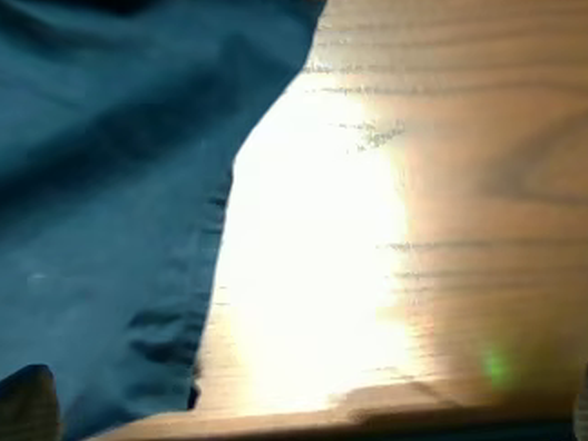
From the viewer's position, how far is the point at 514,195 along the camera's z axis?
257mm

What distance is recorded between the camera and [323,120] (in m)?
0.24

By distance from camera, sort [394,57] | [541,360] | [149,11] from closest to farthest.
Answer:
[149,11]
[394,57]
[541,360]

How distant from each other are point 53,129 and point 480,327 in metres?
0.22

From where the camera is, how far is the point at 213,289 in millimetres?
289

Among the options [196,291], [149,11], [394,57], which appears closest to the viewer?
[149,11]

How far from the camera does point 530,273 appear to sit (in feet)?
0.93

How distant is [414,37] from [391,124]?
3.7 cm

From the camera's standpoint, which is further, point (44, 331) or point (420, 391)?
point (420, 391)

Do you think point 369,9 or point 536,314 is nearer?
point 369,9

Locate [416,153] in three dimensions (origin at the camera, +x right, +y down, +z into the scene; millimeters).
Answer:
(52, -28, 245)

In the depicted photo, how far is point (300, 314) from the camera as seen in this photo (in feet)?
0.98

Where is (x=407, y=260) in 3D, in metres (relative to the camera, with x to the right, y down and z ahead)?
(0.054, 0.019, 0.279)

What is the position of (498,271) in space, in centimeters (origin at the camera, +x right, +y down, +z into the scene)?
(9.9, 2.4, 28.3)

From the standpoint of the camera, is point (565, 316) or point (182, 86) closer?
point (182, 86)

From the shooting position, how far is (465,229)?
0.27 m

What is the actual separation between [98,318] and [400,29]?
0.19 meters

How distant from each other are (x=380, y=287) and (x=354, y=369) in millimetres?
61

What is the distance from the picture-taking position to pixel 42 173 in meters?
0.24

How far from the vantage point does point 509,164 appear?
0.25 meters

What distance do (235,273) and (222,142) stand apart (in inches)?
3.11

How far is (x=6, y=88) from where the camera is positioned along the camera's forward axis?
0.21m

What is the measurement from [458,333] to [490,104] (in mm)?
131
